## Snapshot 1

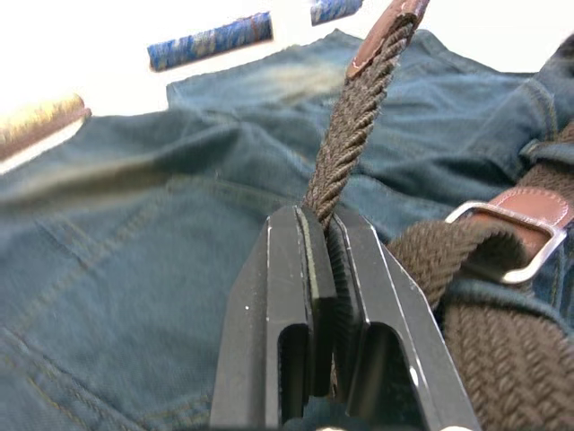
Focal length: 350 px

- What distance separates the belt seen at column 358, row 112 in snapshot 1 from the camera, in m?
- ~0.091 metres
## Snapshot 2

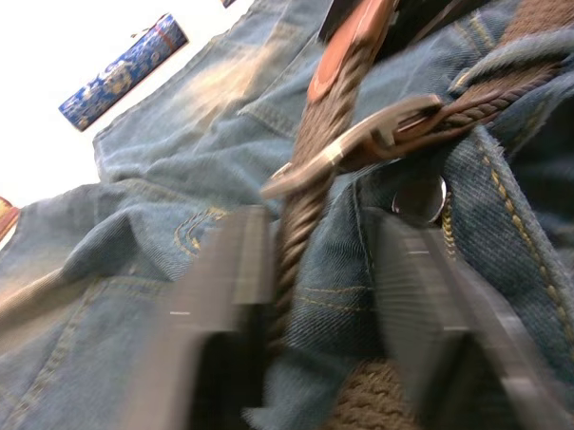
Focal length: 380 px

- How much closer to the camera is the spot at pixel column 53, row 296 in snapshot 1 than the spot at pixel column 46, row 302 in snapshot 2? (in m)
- 0.052 metres
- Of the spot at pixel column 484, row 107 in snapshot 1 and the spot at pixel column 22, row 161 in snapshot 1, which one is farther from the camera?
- The spot at pixel column 22, row 161 in snapshot 1
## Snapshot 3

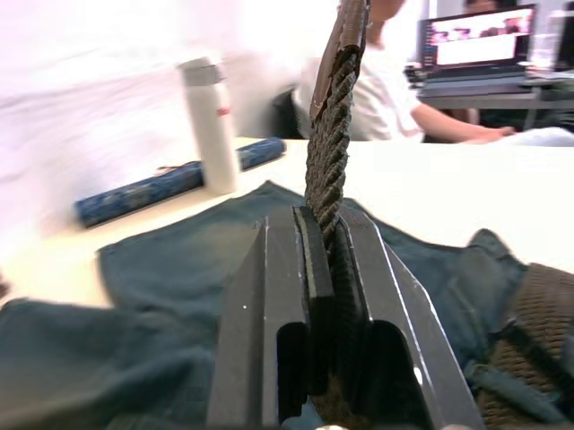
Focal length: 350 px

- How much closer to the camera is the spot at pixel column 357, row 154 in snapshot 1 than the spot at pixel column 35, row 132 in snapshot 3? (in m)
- 0.415 metres
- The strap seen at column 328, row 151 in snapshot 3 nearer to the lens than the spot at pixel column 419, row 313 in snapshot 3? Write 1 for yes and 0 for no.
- 0
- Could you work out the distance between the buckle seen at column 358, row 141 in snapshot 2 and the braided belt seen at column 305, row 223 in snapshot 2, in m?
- ~0.022 metres
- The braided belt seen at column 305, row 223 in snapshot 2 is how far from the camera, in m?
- ~0.077 metres
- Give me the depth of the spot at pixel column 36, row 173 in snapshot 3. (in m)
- ~0.508 metres
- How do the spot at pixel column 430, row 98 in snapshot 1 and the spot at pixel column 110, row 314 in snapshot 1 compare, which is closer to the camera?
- The spot at pixel column 110, row 314 in snapshot 1
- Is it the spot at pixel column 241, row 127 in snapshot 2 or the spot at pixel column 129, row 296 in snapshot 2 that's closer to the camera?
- The spot at pixel column 129, row 296 in snapshot 2
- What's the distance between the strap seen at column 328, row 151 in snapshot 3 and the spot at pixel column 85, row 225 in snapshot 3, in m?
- ~0.545 metres
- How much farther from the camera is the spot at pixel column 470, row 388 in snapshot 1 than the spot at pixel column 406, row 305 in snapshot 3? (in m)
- 0.033 metres
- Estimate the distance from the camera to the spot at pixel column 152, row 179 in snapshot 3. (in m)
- ~0.583 metres
